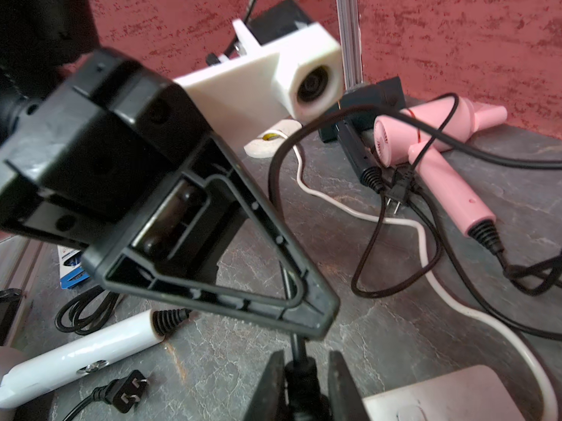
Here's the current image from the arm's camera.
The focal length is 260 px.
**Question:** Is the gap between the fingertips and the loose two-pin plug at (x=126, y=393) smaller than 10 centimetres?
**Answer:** no

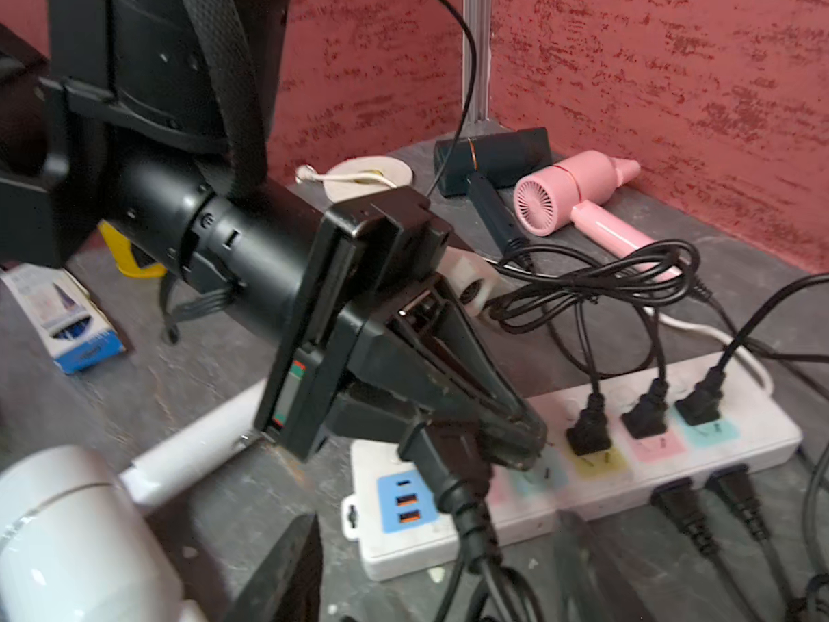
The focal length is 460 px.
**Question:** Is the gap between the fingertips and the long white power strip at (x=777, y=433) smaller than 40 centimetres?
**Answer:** yes

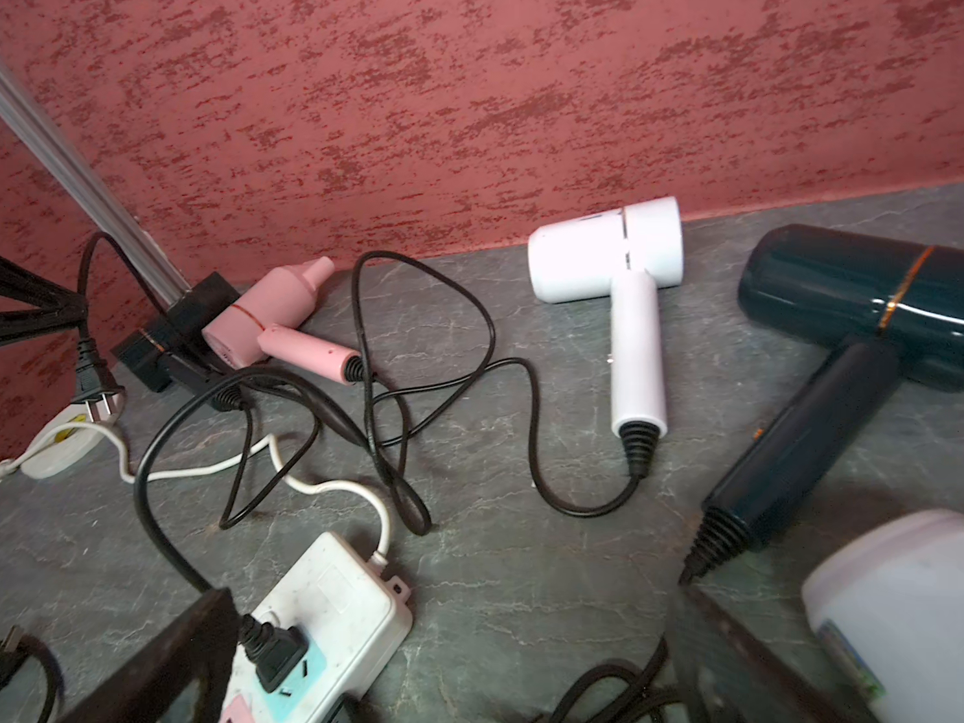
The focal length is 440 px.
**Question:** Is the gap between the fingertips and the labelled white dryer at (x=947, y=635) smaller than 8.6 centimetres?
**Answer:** no

